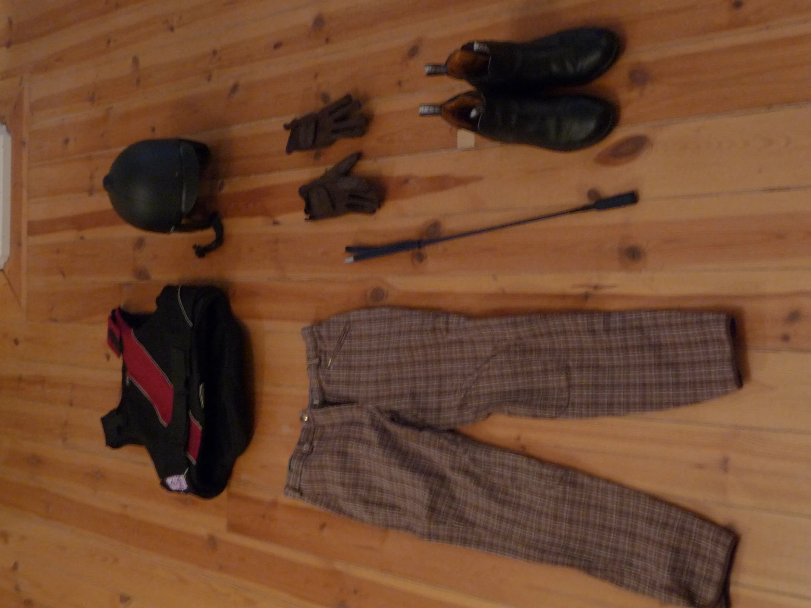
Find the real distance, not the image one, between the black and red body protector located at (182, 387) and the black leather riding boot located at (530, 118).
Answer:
roughly 0.87 m
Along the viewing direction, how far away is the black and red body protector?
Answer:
roughly 1.76 m
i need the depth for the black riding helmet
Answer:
roughly 1.75 m
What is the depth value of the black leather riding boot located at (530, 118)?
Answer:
roughly 1.48 m
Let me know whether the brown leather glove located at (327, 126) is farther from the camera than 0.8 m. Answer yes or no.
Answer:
yes
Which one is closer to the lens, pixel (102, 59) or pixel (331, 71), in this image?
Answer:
pixel (331, 71)
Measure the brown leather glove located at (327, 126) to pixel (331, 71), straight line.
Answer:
roughly 0.14 m
